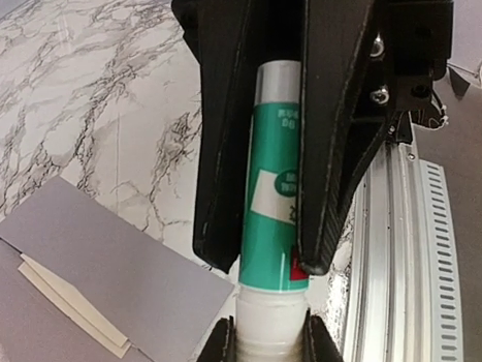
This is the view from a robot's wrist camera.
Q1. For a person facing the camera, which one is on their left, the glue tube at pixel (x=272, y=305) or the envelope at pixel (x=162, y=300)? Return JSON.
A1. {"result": "the glue tube"}

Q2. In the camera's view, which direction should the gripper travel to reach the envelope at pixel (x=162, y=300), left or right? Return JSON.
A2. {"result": "left"}

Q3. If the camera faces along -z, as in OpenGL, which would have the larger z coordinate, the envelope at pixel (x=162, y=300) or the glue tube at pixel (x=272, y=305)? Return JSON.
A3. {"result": "the glue tube"}

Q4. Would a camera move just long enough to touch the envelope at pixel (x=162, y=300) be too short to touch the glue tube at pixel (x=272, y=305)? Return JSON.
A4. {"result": "no"}

